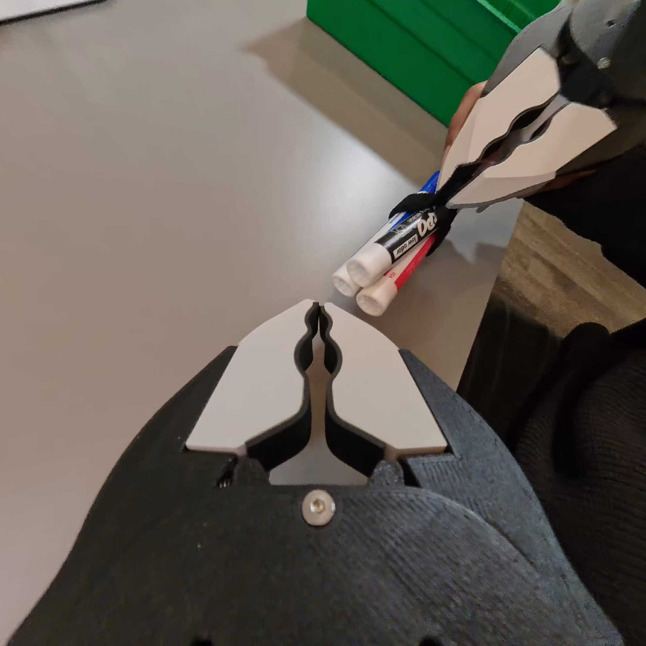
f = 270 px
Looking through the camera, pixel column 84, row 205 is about 188 millimeters away.
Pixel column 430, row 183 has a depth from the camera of 203 millimeters.
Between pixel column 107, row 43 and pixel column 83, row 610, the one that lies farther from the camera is pixel column 107, row 43.
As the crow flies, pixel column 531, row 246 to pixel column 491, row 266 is 1622 millimeters.
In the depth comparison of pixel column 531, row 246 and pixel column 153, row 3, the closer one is pixel column 153, row 3.
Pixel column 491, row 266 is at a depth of 292 millimeters.
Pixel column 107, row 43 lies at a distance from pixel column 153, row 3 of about 86 millimeters.
